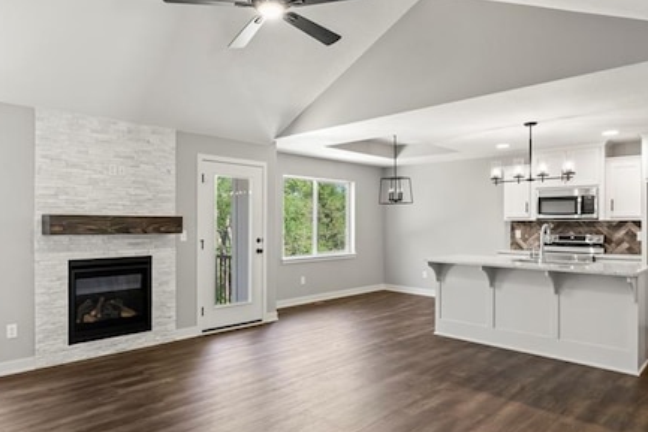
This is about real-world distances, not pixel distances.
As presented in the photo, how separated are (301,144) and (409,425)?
4.42m

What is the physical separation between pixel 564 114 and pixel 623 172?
2.20 m

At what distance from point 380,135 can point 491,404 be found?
11.8 feet

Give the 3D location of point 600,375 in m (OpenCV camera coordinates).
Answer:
(2.52, 1.48, 4.21)

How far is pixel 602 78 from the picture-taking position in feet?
12.3

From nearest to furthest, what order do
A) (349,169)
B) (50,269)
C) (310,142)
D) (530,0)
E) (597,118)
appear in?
(530,0) < (50,269) < (597,118) < (310,142) < (349,169)

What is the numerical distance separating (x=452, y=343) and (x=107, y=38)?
4.72 m

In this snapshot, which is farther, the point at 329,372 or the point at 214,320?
the point at 214,320

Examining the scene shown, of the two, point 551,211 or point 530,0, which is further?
point 551,211

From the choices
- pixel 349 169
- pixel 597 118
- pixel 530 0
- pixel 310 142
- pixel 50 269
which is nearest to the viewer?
pixel 530 0

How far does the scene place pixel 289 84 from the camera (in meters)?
5.06

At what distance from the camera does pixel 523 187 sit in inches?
289

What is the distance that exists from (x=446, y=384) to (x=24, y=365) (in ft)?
12.9

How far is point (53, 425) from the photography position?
9.49 ft

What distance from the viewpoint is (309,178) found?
316 inches

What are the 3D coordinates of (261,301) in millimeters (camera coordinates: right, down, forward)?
(-904, 1216, 6183)

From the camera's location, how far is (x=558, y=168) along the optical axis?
6953 mm

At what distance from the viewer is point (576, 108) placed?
4684 millimetres

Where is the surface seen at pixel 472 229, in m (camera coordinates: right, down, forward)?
(2.64, 0.27, 8.27)

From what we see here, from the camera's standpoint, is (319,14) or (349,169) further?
(349,169)

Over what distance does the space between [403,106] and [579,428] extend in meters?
3.15

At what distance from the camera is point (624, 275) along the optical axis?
13.9ft
